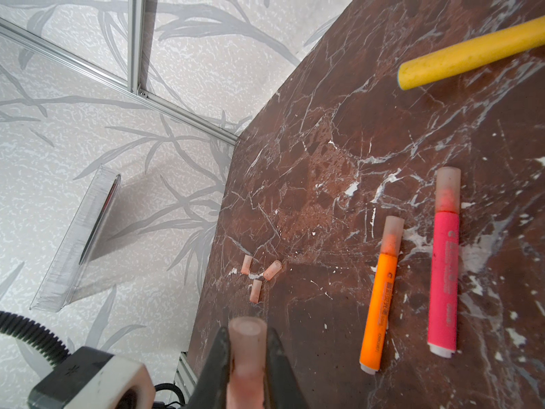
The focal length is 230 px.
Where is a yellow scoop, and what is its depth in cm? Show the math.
Location: (477, 49)
Edge pixels: (485, 35), (494, 61)
Size in pixels = sqrt((494 - 485)**2 + (61 - 35)**2) = 28 px
Real size ~ 2.1 cm
Depth = focal length * real size / size in pixels = 230 * 2.1 / 28 = 17.2 cm
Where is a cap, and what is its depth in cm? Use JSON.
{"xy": [247, 340], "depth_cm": 9.3}
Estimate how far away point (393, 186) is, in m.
0.243
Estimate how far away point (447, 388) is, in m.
0.161
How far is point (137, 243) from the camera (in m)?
0.729
